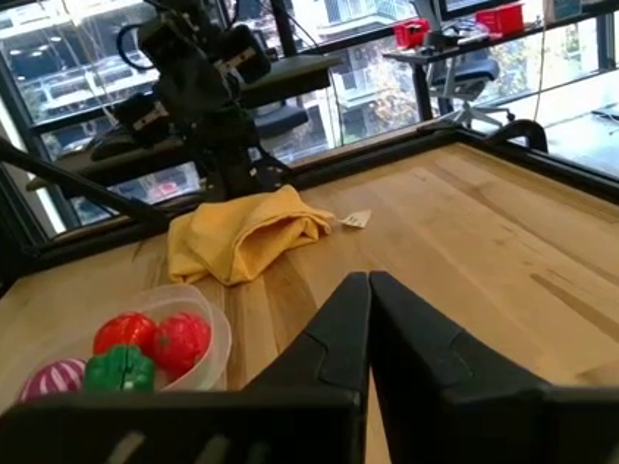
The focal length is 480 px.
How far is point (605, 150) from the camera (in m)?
2.819
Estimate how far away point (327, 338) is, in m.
0.072
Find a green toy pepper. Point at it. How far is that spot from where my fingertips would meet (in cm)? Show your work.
Where the fingertips would meet: at (373, 291), depth ≈ 10.9 cm
Green toy pepper: at (121, 370), depth ≈ 32.4 cm
Forward = object depth - fingertip depth = 32.4 - 10.9 = 21.5 cm
Right of the fingertips ≈ -15.1 cm
Down from the fingertips ≈ 9.1 cm
Straight-line distance = √(forward² + right² + down²) = √(21.5² + (-15.1)² + 9.1²) = 27.8 cm
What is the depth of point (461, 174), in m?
0.670
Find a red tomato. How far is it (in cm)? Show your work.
Location: (131, 328)
Opposite edges: (97, 333), (155, 335)
Span in pixels = √((155 - 97)² + (335 - 333)²) = 58 px
Real span ≈ 4.4 cm
Distance = focal length · real span / span in pixels = 480 · 4.4 / 58 = 36.4 cm
